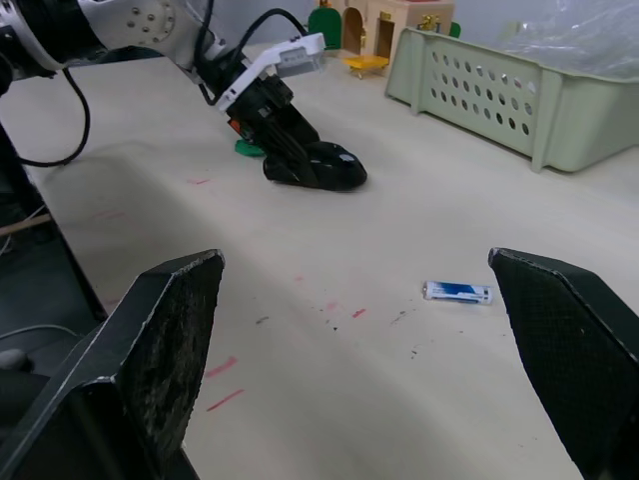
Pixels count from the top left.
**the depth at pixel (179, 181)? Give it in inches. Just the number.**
15.6

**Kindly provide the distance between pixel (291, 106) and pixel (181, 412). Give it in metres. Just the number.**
0.361

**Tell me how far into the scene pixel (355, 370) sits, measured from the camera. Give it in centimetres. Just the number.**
23.2

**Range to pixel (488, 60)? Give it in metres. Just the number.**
0.481

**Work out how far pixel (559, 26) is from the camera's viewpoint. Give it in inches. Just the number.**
22.5

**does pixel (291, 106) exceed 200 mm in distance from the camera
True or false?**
True.

